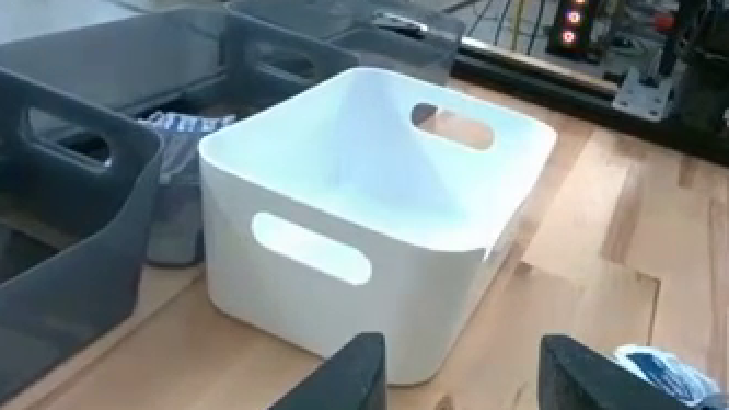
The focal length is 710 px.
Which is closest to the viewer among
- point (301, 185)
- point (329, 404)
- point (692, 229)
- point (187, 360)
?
point (329, 404)

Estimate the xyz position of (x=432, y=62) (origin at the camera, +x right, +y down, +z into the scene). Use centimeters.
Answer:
(6.3, -12.9, 65.0)

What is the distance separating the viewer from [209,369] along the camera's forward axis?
0.31 m

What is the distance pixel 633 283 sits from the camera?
0.44 meters

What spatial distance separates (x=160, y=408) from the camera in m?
0.29

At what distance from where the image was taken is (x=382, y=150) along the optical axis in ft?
1.52

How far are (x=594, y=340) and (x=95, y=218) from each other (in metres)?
0.27

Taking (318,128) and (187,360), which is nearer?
(187,360)

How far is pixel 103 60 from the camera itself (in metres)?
0.44

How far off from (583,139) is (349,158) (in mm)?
283

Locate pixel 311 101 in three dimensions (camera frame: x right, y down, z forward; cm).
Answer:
(-2.9, -5.8, 41.0)

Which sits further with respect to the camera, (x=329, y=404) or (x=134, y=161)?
(x=134, y=161)

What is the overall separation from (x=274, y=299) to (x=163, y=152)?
81mm

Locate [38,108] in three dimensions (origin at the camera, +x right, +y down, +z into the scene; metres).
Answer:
(-0.156, -0.046, 0.350)

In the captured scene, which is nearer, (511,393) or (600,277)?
(511,393)

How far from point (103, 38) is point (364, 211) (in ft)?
0.62

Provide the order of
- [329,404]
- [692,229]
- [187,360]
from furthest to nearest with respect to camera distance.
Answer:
[692,229] > [187,360] > [329,404]

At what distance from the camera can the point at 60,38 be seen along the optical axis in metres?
0.41

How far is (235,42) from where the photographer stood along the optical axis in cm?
54.6

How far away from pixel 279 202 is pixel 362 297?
0.05 metres

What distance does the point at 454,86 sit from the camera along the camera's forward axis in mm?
725

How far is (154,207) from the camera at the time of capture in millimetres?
346

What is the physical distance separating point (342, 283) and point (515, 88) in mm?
482
